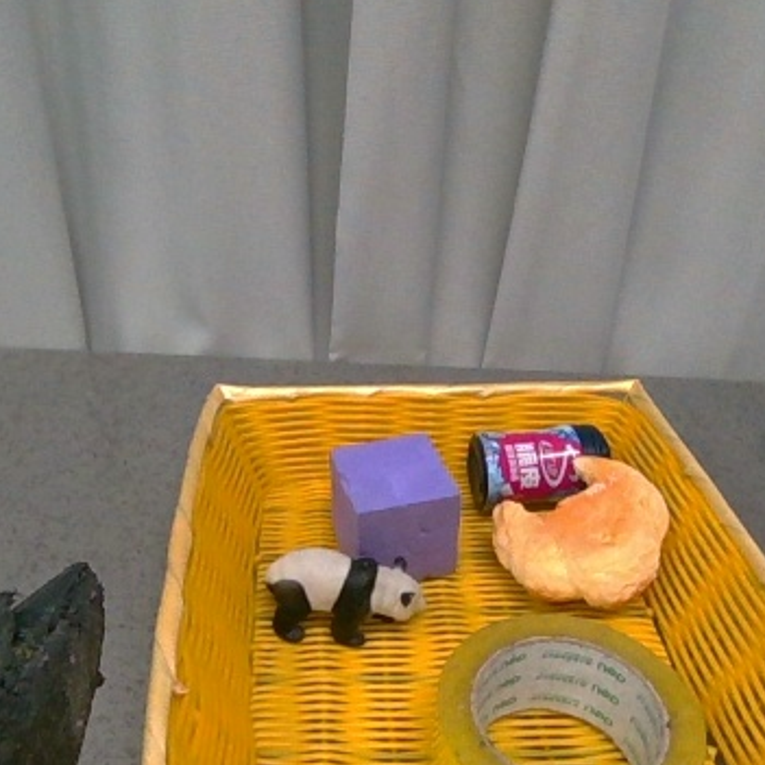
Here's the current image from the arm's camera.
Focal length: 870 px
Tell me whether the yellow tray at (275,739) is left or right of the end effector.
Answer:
The yellow tray at (275,739) lies to the gripper's left.
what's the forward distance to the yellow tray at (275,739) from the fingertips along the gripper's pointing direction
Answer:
The yellow tray at (275,739) lies ahead of the gripper tips, along the gripper axis, by 7.8 in.
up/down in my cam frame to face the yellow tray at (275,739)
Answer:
In my own camera frame, to point at the yellow tray at (275,739) I have to go down.
